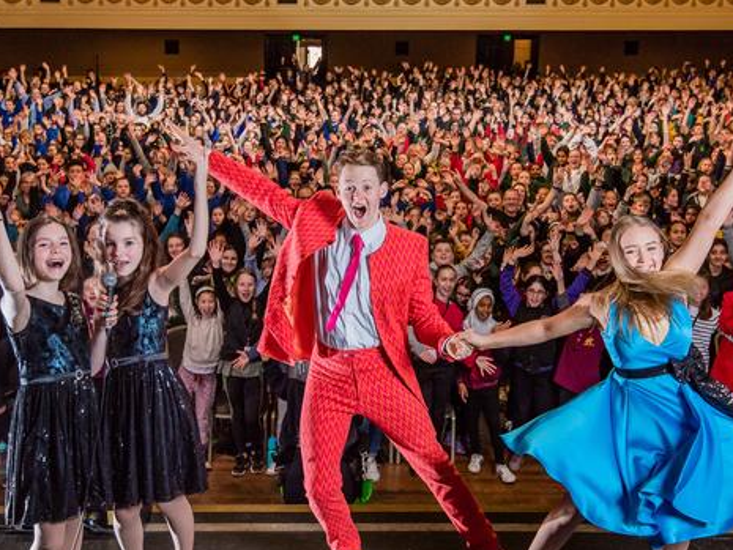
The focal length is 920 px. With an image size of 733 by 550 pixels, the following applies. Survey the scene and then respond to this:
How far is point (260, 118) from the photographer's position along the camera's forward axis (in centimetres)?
1463

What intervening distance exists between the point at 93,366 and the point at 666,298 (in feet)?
7.48

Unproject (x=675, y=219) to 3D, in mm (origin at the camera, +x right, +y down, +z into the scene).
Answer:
(2548, -455, 7668)

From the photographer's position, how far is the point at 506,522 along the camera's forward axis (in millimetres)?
4848

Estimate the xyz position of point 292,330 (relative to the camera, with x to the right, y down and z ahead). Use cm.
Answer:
(-33, 25, 416)

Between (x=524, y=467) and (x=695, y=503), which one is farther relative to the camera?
(x=524, y=467)

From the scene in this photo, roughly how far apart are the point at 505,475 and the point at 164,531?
7.02 feet

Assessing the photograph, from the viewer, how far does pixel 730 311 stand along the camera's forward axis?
582 cm

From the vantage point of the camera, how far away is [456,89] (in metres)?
18.9

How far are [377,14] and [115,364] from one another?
1914cm

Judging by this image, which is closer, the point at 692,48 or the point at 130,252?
the point at 130,252

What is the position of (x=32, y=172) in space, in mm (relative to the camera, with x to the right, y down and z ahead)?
(-3242, -994, 8916)

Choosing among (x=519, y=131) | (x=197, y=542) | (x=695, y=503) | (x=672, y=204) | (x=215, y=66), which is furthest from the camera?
(x=215, y=66)

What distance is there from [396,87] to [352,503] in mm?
15765

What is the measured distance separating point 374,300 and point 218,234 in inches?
136

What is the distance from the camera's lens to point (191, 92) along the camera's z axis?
16194mm

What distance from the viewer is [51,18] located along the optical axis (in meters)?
21.3

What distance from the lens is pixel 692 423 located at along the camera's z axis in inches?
142

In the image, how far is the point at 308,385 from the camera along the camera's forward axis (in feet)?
13.5

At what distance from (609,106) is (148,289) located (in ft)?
44.5

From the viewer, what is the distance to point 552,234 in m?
6.92

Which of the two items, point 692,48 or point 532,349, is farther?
point 692,48

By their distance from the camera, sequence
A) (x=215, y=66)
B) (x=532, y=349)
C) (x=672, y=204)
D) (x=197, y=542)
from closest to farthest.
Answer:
(x=197, y=542) → (x=532, y=349) → (x=672, y=204) → (x=215, y=66)
